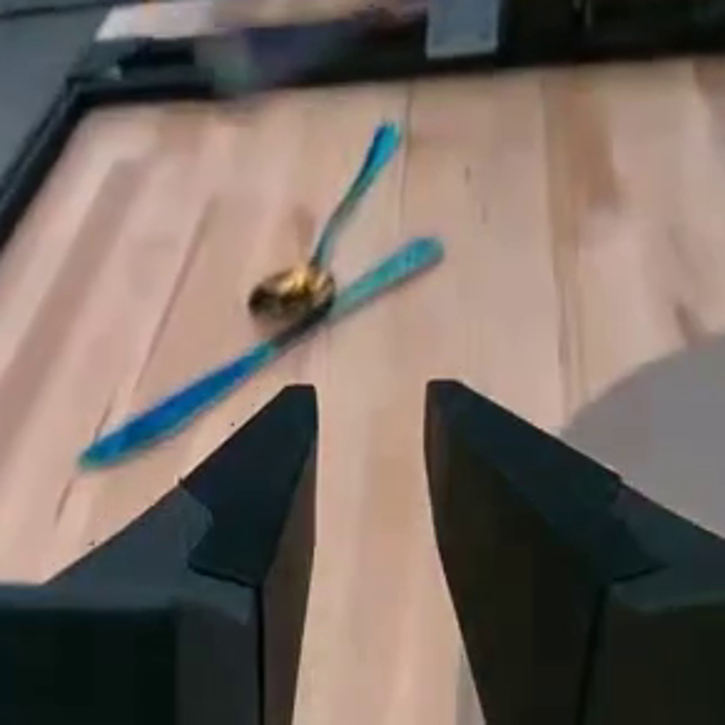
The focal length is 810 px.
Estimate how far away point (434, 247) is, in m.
0.469
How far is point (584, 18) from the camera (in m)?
0.579
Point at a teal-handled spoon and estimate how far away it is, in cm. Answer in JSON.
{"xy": [175, 412], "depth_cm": 42.2}
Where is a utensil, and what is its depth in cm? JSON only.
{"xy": [290, 297], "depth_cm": 45.4}
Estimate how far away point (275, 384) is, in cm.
42.4
